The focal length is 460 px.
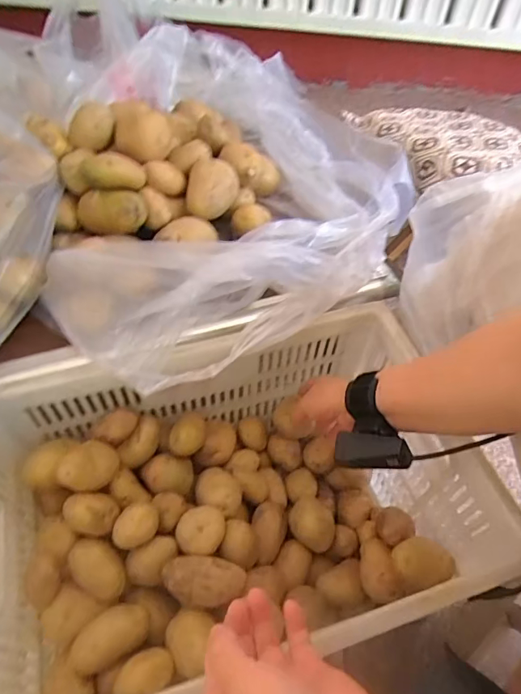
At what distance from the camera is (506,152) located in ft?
2.60

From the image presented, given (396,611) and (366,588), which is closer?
(396,611)

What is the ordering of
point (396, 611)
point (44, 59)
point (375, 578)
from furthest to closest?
point (44, 59), point (375, 578), point (396, 611)

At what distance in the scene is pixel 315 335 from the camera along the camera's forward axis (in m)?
0.55

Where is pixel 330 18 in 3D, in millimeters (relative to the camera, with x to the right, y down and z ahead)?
(230, -1079, 1502)

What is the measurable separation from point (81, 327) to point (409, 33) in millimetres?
1542

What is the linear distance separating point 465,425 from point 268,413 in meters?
0.35

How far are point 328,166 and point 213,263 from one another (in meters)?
0.30

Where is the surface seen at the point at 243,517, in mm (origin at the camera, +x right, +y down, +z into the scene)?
(-21, 217, 584)

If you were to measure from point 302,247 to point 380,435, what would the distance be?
204mm

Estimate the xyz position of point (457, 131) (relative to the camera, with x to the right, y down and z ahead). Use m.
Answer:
(0.361, -0.395, 0.838)

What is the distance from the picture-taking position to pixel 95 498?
477 mm

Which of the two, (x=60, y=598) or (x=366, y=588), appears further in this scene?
(x=366, y=588)

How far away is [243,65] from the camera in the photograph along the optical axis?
0.74 metres

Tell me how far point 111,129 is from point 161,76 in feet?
0.71

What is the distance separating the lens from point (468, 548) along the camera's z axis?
1.548 ft

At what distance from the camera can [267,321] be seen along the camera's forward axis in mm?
531

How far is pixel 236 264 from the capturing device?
0.46m

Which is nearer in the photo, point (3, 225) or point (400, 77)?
point (3, 225)

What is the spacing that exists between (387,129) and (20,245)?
67.3 centimetres

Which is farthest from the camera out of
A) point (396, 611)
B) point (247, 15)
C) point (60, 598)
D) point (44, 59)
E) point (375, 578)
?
point (247, 15)

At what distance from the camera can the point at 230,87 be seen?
2.443 ft

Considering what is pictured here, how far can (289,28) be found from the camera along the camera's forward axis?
5.049ft
